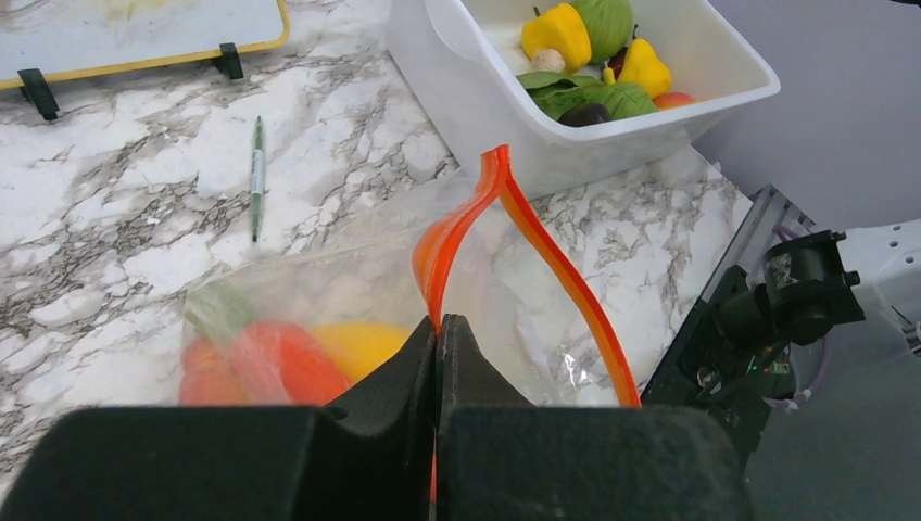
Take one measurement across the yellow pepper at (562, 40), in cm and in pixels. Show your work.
Actual size: about 8.0 cm
Edges: (529, 57), (585, 29)
Apparent size = sqrt((585 - 529)^2 + (57 - 29)^2) = 63 px
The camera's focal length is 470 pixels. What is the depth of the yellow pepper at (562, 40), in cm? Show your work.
Distance from the camera = focal length * actual size / apparent size = 470 * 8.0 / 63 = 59.7 cm
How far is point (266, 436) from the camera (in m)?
0.033
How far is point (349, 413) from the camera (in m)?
0.075
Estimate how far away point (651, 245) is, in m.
0.565
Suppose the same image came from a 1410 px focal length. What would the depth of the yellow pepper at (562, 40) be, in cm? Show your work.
Distance from the camera = focal length * actual size / apparent size = 1410 * 8.0 / 63 = 179.0 cm
